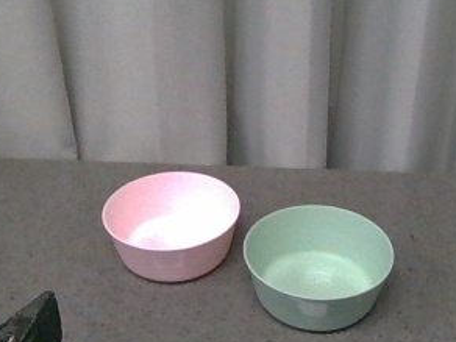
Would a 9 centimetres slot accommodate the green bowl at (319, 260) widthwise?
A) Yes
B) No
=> B) No
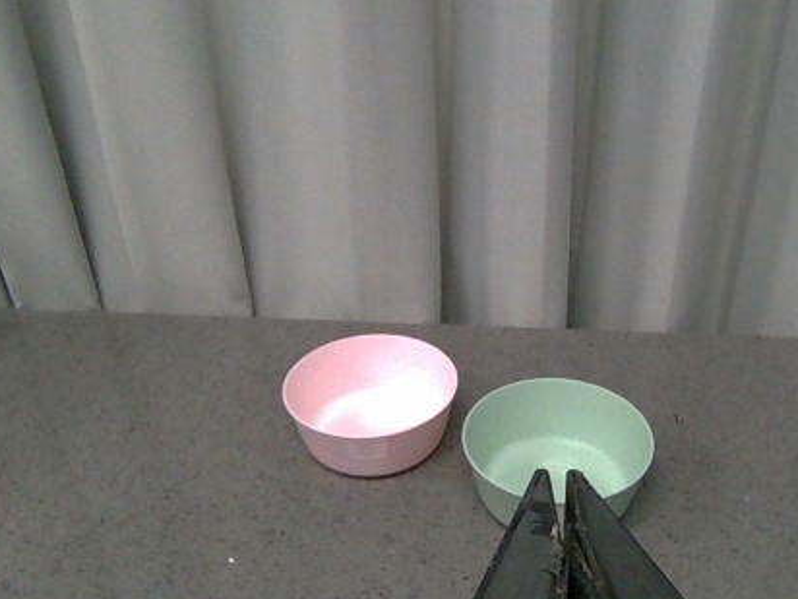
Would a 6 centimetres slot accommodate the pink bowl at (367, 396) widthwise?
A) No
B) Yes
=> A) No
